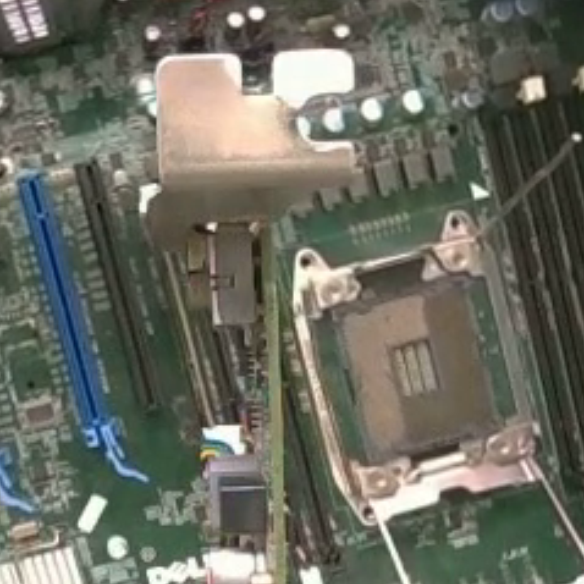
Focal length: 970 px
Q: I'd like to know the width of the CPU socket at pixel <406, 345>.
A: 7.5 cm
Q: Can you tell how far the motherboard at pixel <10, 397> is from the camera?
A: 34.5 cm
